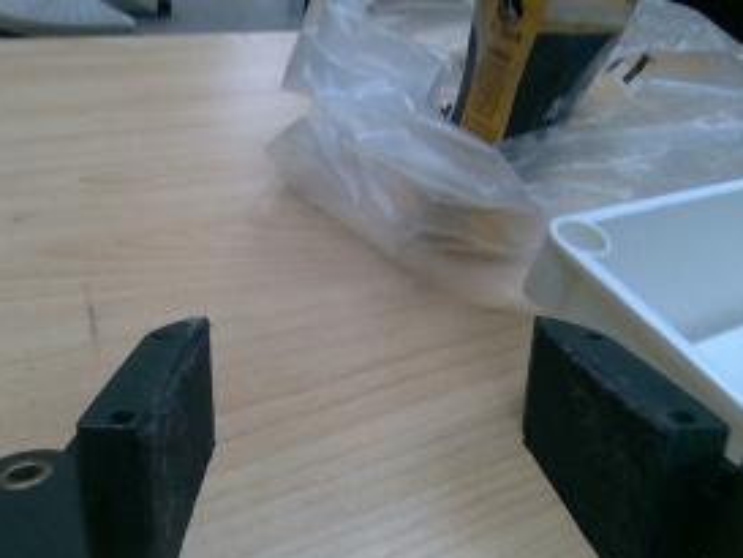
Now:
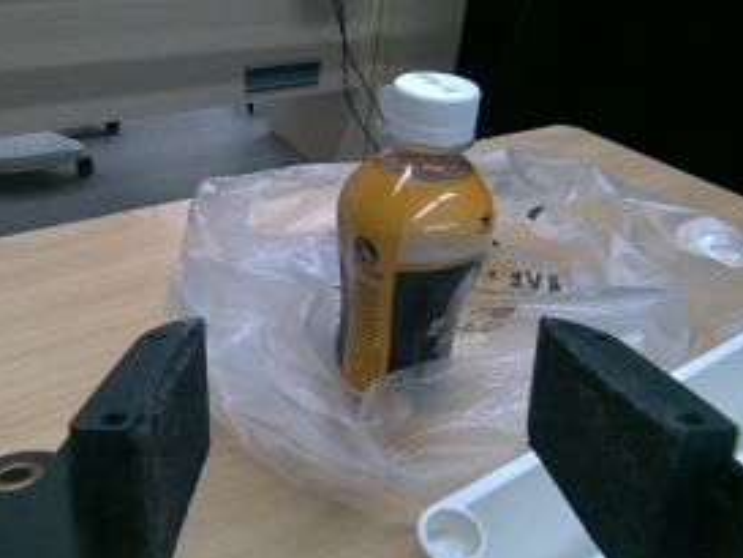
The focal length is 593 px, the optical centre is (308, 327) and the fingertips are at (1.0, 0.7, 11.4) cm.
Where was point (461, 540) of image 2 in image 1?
[588, 243]
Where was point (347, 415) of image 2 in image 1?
[481, 142]
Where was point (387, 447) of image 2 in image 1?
[517, 176]
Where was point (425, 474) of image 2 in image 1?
[552, 200]
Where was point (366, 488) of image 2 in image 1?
[492, 209]
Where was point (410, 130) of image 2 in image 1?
out of view
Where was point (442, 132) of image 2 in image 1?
out of view
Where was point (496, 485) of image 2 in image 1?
[620, 214]
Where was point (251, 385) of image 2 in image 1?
[384, 123]
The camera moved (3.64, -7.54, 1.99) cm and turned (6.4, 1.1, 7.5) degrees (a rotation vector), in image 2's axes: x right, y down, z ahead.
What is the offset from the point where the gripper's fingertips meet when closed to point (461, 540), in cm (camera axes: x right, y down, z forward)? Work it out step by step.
Same point in image 1: (588, 243)
Lens distortion: small
Without the rotation = (588, 243) rotated by (-6.4, -1.1, -7.5) degrees = (562, 276)
Disparity in y = 276 - 540 = -264 px
Pixels from centre = 276 - 327 = -51 px
Depth = (focal length * move down - pixels from centre * move ahead) / disparity = (593 * (-7.54) - (-51) * 1.99) / (-264) = (-4471.22 - (-101.49)) / (-264) = -4369.73 / (-264) = 16.6 cm
Right of the camera = (x - centre x) * depth / focal length = (461 - 308) * 16.6 / 593 = 4.3 cm
Down from the camera = (y - centre y) * depth / focal length = (540 - 327) * 16.6 / 593 = 6.0 cm
Offset = (right, down, depth) - fingertips = (4.3, 6.0, 16.6) - (1.0, 0.7, 11.4) = (3.3, 5.3, 5.2) cm
Is that point where the fingertips would close? no
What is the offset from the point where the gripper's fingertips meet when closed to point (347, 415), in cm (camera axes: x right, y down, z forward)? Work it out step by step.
Same point in image 1: (481, 142)
Lens distortion: small
Without the rotation = (481, 142) rotated by (-6.4, -1.1, -7.5) degrees = (443, 194)
Disparity in y = 194 - 415 = -221 px
Pixels from centre = 194 - 327 = -133 px
Depth = (focal length * move down - pixels from centre * move ahead) / disparity = (593 * (-7.54) - (-133) * 1.99) / (-221) = (-4471.22 - (-264.67)) / (-221) = -4206.55 / (-221) = 19.0 cm
Right of the camera = (x - centre x) * depth / focal length = (347 - 308) * 19.0 / 593 = 1.2 cm
Down from the camera = (y - centre y) * depth / focal length = (415 - 327) * 19.0 / 593 = 2.8 cm
Offset = (right, down, depth) - fingertips = (1.2, 2.8, 19.0) - (1.0, 0.7, 11.4) = (0.2, 2.1, 7.6) cm
Is that point where the fingertips would close? no
